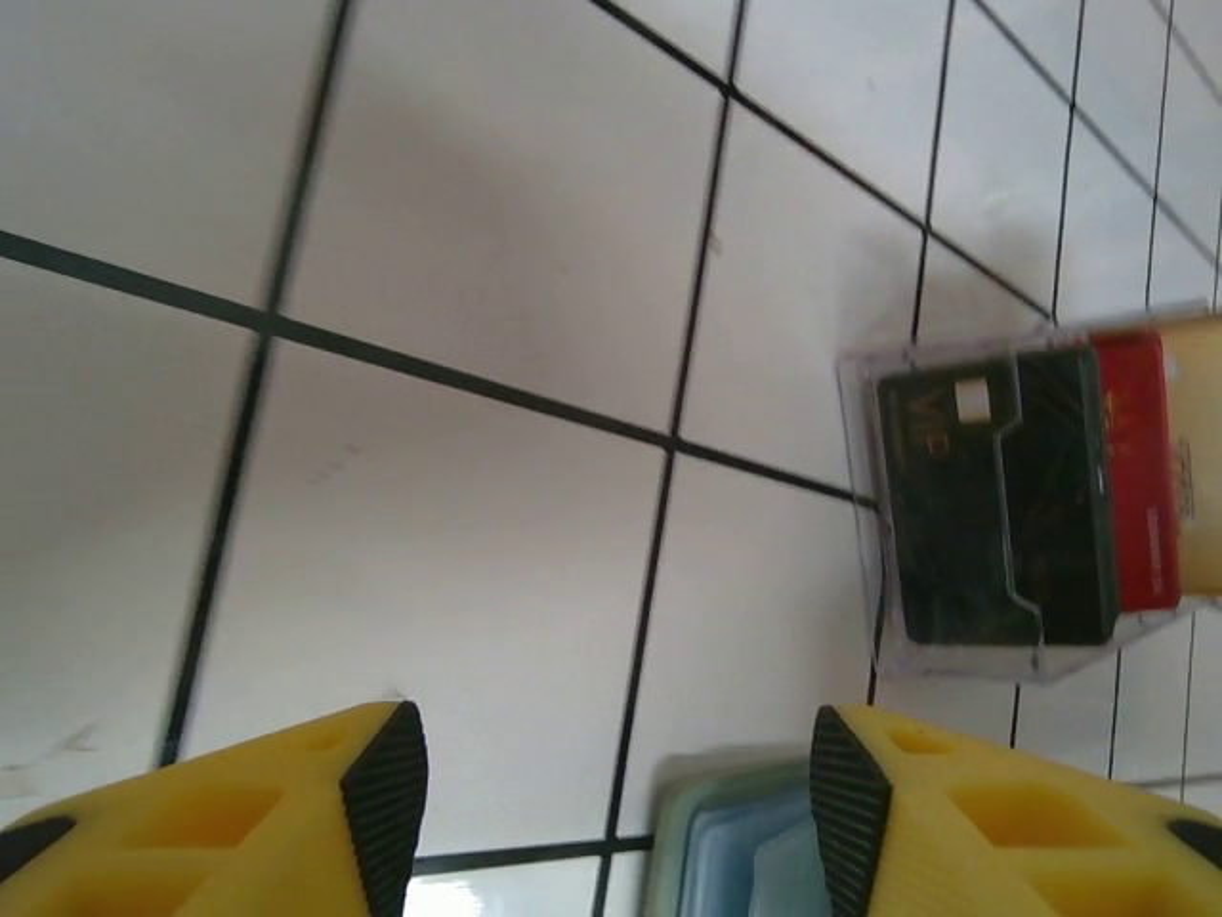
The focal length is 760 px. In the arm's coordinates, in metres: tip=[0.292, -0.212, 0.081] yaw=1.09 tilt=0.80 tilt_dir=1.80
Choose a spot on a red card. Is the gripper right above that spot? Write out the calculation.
Red card: pixel (1140, 476)
Spot straight below the gripper: (393, 641)
Gap right in the picture ~ 0.219 m
Gap up in the picture ~ 0.033 m
Picture right, in the arm's axes = (cos(yaw), sin(yaw)) = (cos(1.09), sin(1.09)) = (0.462, 0.887)
Picture up, in the arm's axes = (-sin(yaw), cos(yaw)) = (-0.887, 0.462)
Move = gap right * picture right + gap up * picture up = 0.219 * (0.462, 0.887) + 0.033 * (-0.887, 0.462) = (0.072, 0.209) m
New position = tip + move = (0.292, -0.212) + (0.072, 0.209) = (0.364, -0.003) m
Length of the move = sqrt(0.072**2 + 0.209**2) = 0.221 m
Lined up (within 0.02 m)? 0.221 >= 0.02, so no
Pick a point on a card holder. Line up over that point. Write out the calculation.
Card holder: pixel (955, 507)
Spot straight below the gripper: (393, 641)
Gap right in the picture ~ 0.162 m
Gap up in the picture ~ 0.024 m
Picture right, in the arm's axes = (cos(yaw), sin(yaw)) = (cos(1.09), sin(1.09)) = (0.462, 0.887)
Picture up, in the arm's axes = (-sin(yaw), cos(yaw)) = (-0.887, 0.462)
Move = gap right * picture right + gap up * picture up = 0.162 * (0.462, 0.887) + 0.024 * (-0.887, 0.462) = (0.054, 0.155) m
New position = tip + move = (0.292, -0.212) + (0.054, 0.155) = (0.346, -0.057) m
Length of the move = sqrt(0.054**2 + 0.155**2) = 0.164 m
Lined up before moving (within 0.02 m)? 0.164 >= 0.02, so no
